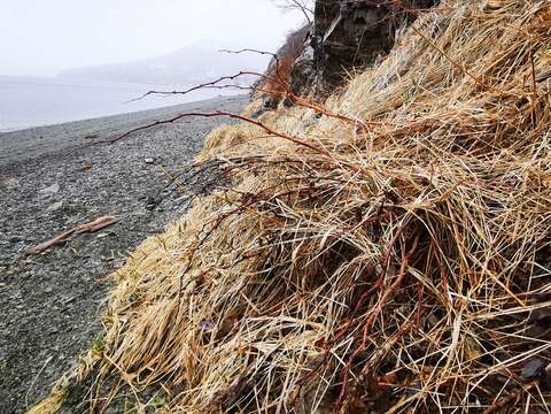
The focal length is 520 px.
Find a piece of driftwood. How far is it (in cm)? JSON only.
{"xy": [76, 231], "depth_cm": 443.1}
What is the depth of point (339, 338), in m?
2.165
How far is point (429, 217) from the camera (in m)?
2.293
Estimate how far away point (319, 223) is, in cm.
239.0
